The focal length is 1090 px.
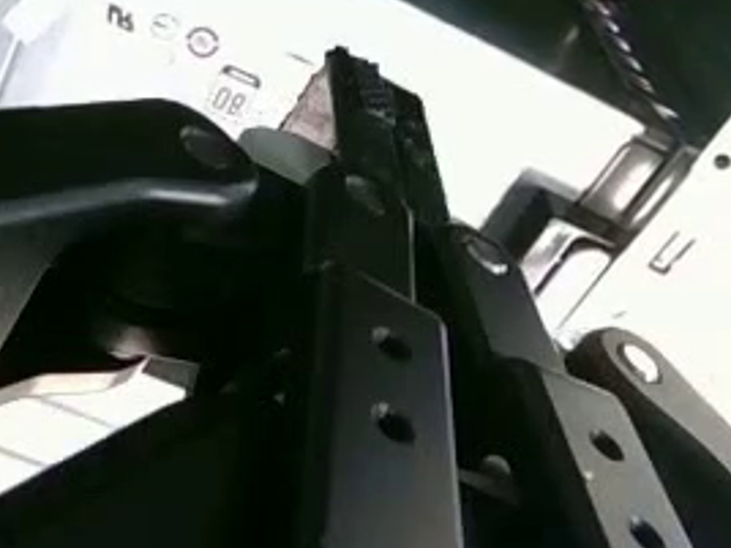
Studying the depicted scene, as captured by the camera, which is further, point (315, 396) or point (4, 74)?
point (4, 74)

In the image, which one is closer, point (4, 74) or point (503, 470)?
point (503, 470)

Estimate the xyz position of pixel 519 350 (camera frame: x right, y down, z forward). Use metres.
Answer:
(0.015, 0.007, 0.111)

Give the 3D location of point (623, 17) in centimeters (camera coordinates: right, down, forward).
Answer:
(6.7, -6.7, 28.3)

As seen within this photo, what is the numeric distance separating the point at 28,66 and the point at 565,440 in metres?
0.159

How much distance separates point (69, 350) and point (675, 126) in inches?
6.27

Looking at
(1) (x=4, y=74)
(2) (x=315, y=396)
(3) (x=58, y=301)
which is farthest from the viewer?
(1) (x=4, y=74)

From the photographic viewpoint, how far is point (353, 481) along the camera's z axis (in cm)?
7.7

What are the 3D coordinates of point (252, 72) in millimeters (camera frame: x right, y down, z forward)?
(-23, -41, 218)

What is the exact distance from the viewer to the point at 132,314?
11.3cm

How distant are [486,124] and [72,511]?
0.166 m

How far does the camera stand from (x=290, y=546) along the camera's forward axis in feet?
0.237

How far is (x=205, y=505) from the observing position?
81 millimetres

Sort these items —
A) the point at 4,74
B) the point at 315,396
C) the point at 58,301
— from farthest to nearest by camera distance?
the point at 4,74, the point at 58,301, the point at 315,396

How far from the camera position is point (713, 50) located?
0.785 ft

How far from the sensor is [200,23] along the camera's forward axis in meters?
0.212

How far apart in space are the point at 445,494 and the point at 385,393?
0.035ft

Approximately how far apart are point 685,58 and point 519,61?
53 mm

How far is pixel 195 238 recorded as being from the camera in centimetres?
11.1

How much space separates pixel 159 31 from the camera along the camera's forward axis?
0.696 feet

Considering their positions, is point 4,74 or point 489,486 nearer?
point 489,486

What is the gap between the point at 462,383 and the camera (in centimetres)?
11.0

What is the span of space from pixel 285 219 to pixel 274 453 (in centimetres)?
3.8
